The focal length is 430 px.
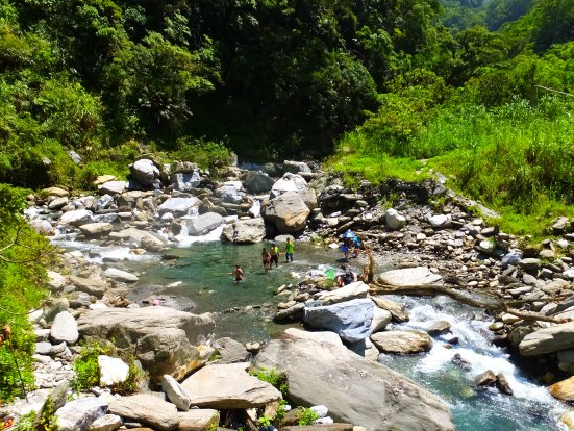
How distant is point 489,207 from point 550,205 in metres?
2.13

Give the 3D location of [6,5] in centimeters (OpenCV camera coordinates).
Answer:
(-1595, -1196, 2429)

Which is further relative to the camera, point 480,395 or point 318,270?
point 318,270

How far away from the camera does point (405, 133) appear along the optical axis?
24.8 m

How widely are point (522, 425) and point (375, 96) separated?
27.7 m

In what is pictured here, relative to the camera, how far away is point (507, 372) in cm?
917

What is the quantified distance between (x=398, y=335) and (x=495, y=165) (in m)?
11.7

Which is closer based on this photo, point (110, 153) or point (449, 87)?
point (110, 153)

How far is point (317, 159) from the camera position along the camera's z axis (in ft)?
98.5

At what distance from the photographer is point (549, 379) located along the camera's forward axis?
344 inches

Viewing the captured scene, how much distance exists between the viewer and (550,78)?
85.6 ft

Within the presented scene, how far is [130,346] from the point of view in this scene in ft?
22.8

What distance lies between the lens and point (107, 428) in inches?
200

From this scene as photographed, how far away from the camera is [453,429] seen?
22.6ft

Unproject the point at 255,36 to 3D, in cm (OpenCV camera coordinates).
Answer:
(-226, -1295, 3087)

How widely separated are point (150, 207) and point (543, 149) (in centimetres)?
1717

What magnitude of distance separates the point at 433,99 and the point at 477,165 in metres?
13.1

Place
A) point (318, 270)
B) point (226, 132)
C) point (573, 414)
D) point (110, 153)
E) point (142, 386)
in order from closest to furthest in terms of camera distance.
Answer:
point (142, 386) → point (573, 414) → point (318, 270) → point (110, 153) → point (226, 132)

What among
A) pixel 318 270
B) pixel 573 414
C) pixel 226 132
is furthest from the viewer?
pixel 226 132

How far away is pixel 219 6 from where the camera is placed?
30.8 meters

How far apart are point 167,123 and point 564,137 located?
21342mm

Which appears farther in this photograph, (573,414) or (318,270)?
(318,270)

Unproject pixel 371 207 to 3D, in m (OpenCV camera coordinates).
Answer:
(3.95, -0.37, 20.04)
